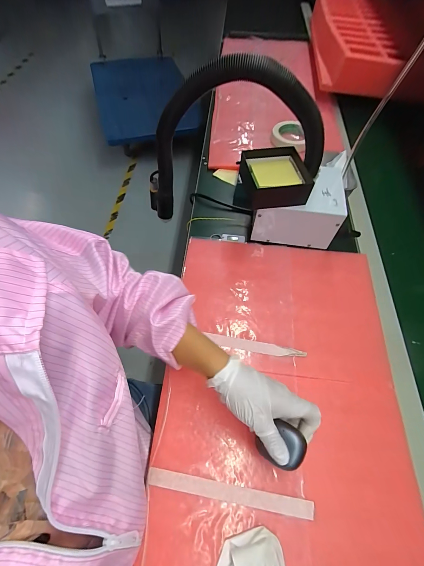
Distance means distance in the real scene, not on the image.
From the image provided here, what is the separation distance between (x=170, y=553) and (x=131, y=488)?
0.462 feet

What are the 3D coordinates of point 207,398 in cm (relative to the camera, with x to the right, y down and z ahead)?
(-0.7, 17.5, 35.8)

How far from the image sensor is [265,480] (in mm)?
301

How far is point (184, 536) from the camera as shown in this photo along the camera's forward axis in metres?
0.259

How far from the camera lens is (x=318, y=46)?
39.57 inches

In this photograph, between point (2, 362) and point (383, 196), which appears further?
point (383, 196)

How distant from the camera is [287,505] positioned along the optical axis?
28.6 cm

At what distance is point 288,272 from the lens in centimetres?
51.8

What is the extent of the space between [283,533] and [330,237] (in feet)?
1.555

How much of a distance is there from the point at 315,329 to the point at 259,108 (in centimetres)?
79.6

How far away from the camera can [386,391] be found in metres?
0.379

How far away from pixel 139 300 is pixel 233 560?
31.8 cm

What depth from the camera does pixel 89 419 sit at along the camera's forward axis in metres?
0.188

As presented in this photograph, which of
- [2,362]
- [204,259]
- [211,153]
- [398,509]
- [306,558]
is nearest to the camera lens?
[2,362]

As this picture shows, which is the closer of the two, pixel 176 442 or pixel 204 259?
pixel 176 442

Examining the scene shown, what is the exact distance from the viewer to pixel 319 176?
1.778 feet

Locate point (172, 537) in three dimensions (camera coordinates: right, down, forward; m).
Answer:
(-0.046, 0.303, 0.258)

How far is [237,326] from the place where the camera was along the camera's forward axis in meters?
0.434

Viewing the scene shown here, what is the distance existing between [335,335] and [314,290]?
0.315 ft

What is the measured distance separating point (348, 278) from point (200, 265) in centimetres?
27.7

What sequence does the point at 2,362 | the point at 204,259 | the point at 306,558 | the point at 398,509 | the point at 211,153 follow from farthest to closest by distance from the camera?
the point at 211,153 → the point at 204,259 → the point at 398,509 → the point at 306,558 → the point at 2,362

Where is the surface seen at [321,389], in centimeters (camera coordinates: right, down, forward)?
(16.5, 16.7, 38.1)
